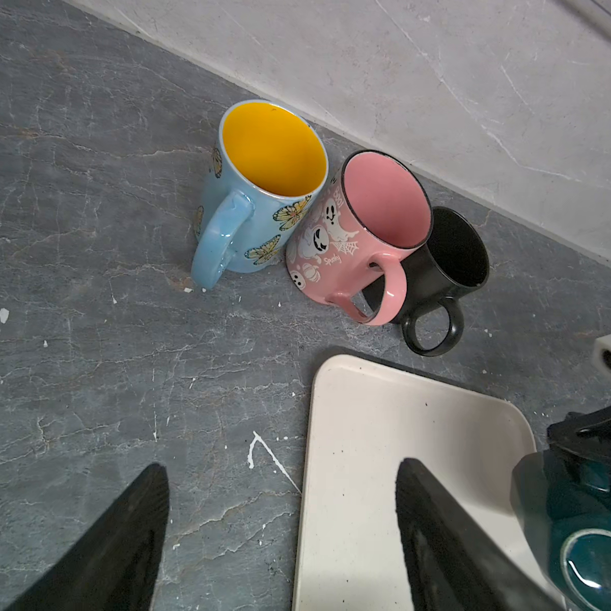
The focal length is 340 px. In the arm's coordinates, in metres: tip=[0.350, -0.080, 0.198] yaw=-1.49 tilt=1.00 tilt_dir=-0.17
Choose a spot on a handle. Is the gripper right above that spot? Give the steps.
Handle: at (215, 253)
Spot straight below the gripper: (187, 487)
Offset right in the image ~ -0.010 m (measured in the arm's xy plane; from this camera angle, the point appears right of the landing spot)
Offset up in the image ~ 0.128 m
Image right, in the arm's axes = (cos(yaw), sin(yaw)) = (cos(-1.49), sin(-1.49)) = (0.081, -0.997)
Image up, in the arm's axes = (-sin(yaw), cos(yaw)) = (0.997, 0.081)
Move = offset right * image right + offset up * image up = -0.010 * (0.081, -0.997) + 0.128 * (0.997, 0.081) = (0.127, 0.020) m
New position = tip + move = (0.350, -0.080) + (0.127, 0.020) = (0.477, -0.060) m
Length of the move = sqrt(0.127**2 + 0.020**2) = 0.129 m
Lined up (within 0.02 m)? 0.129 >= 0.02, so no
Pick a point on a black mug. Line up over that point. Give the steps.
Black mug: at (435, 268)
Spot straight below the gripper: (187, 487)
Offset right in the image ~ 0.178 m
Offset up in the image ~ 0.153 m
Image right, in the arm's axes = (cos(yaw), sin(yaw)) = (cos(-1.49), sin(-1.49)) = (0.081, -0.997)
Image up, in the arm's axes = (-sin(yaw), cos(yaw)) = (0.997, 0.081)
Move = offset right * image right + offset up * image up = 0.178 * (0.081, -0.997) + 0.153 * (0.997, 0.081) = (0.167, -0.165) m
New position = tip + move = (0.350, -0.080) + (0.167, -0.165) = (0.517, -0.245) m
Length of the move = sqrt(0.167**2 + (-0.165)**2) = 0.235 m
Lined up already (within 0.02 m)? 0.235 >= 0.02, so no
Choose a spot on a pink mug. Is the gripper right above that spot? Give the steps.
Pink mug: at (391, 211)
Spot straight below the gripper: (187, 487)
Offset right in the image ~ 0.144 m
Offset up in the image ~ 0.205 m
Image right, in the arm's axes = (cos(yaw), sin(yaw)) = (cos(-1.49), sin(-1.49)) = (0.081, -0.997)
Image up, in the arm's axes = (-sin(yaw), cos(yaw)) = (0.997, 0.081)
Move = offset right * image right + offset up * image up = 0.144 * (0.081, -0.997) + 0.205 * (0.997, 0.081) = (0.216, -0.127) m
New position = tip + move = (0.350, -0.080) + (0.216, -0.127) = (0.566, -0.207) m
Length of the move = sqrt(0.216**2 + (-0.127)**2) = 0.251 m
Lined up (within 0.02 m)? 0.251 >= 0.02, so no
